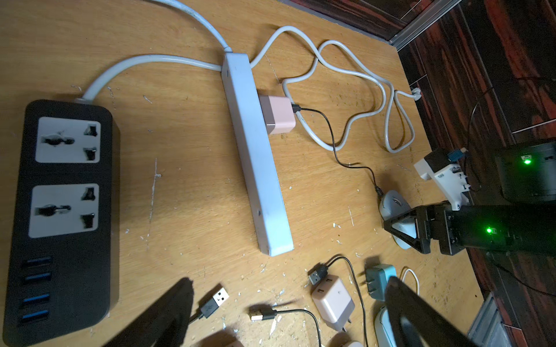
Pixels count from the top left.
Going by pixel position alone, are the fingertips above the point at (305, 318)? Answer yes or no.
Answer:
Yes.
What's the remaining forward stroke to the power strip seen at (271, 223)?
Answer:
Around 9.9 cm forward.
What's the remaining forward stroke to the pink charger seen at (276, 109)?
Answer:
Around 18.9 cm forward.
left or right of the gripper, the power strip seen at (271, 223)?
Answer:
It's left for the power strip seen at (271, 223).
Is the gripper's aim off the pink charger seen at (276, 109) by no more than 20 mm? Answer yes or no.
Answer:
No.
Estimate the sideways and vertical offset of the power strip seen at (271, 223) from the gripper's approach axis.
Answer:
Shift 1.4 cm left and 4.6 cm down.
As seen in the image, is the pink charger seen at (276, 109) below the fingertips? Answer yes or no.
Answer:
No.
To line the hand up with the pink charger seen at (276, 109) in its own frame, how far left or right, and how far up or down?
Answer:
Move 1.0 cm left and 4.8 cm up.
